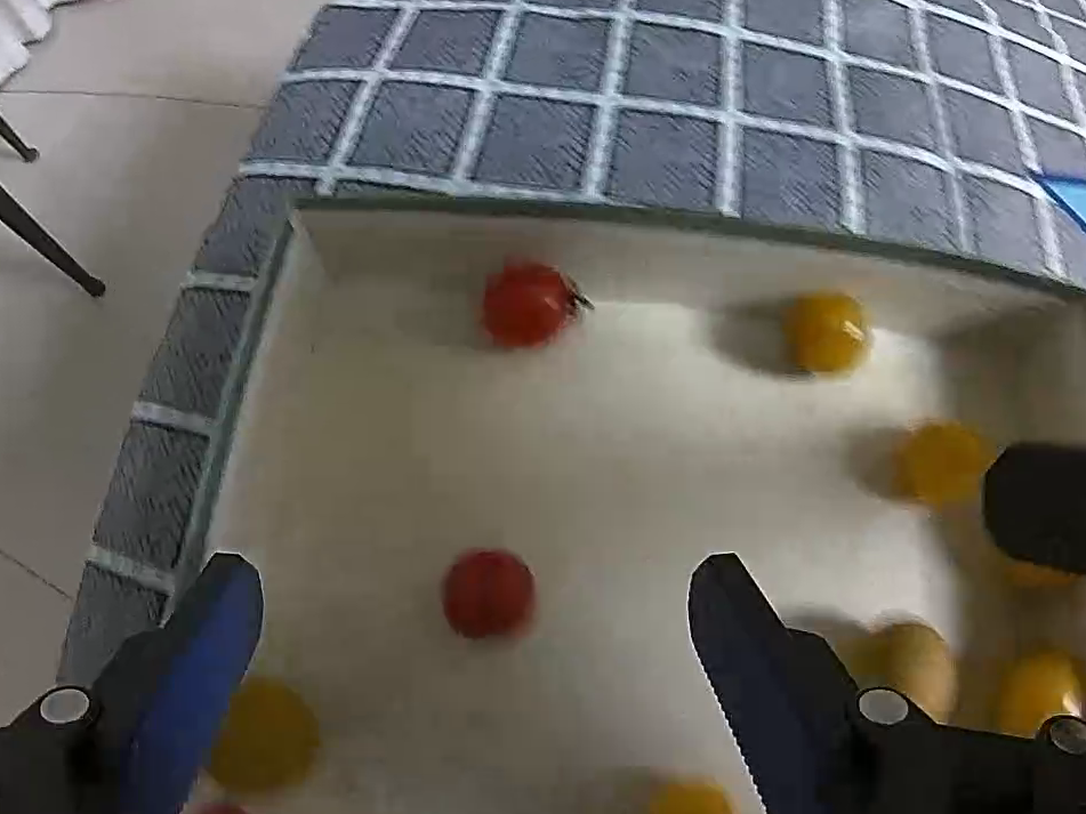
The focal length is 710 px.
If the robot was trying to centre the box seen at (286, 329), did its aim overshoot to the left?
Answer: no
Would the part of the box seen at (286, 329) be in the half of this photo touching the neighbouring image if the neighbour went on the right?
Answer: no
